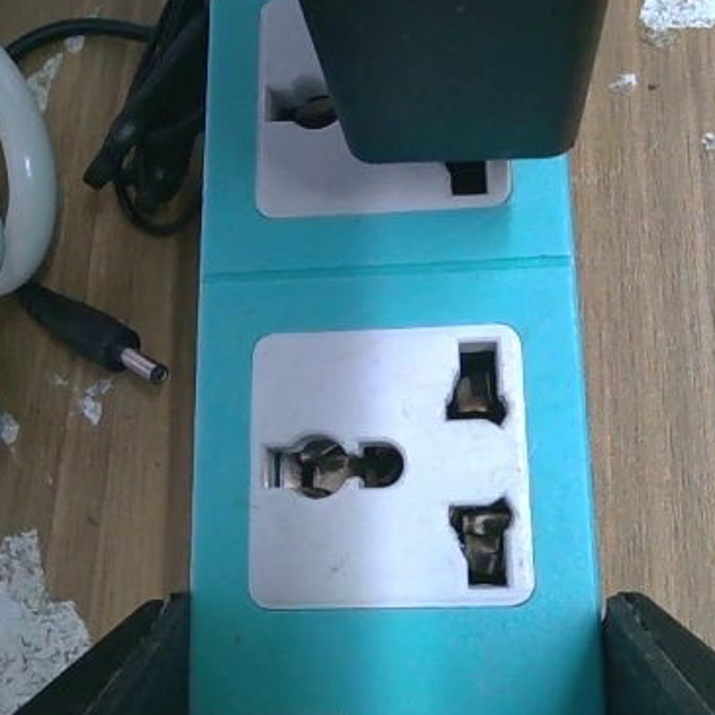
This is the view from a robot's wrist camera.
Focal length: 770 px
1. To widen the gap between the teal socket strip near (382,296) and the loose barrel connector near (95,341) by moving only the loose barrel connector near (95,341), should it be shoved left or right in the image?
Left
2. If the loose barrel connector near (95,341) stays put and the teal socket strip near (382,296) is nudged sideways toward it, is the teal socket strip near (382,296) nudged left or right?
Left
